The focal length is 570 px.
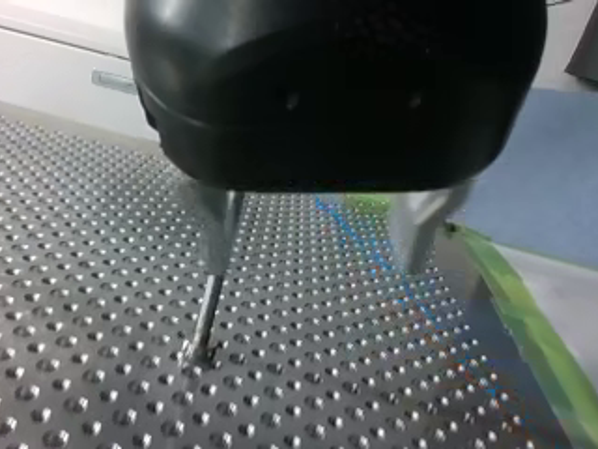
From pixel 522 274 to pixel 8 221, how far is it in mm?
446

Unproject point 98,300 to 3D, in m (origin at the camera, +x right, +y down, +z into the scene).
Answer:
(-0.109, 0.041, 0.302)

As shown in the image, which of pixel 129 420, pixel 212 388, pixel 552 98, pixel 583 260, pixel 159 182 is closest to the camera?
pixel 129 420

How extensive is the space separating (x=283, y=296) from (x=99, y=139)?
338mm

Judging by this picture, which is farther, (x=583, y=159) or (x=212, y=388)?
(x=583, y=159)

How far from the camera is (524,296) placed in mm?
494

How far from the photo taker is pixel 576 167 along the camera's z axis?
93.5cm

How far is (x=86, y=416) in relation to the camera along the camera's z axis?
0.220m

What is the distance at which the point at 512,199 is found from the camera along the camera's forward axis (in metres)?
0.885

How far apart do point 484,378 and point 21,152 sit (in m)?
0.417

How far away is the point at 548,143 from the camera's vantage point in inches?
38.53

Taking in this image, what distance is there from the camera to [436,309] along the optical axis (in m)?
0.416

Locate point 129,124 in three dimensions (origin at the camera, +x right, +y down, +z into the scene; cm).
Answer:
(-32.7, -19.4, 109.2)

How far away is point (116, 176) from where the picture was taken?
0.501 metres

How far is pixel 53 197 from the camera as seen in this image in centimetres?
41.8

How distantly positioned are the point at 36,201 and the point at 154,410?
23.3cm

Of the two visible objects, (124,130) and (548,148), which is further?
(124,130)
